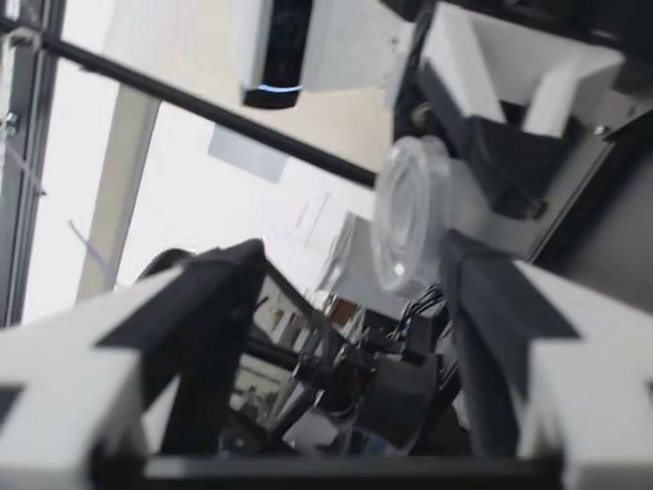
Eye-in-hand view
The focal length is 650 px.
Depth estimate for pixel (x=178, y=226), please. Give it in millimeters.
~2669mm
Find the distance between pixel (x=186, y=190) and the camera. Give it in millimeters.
~2595mm
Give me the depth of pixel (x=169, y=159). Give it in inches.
~100.6in
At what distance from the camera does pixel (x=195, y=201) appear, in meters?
~2.608m
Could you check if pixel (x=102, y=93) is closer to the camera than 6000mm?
yes
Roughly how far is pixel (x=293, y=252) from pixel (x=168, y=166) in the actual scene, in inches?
~23.5in
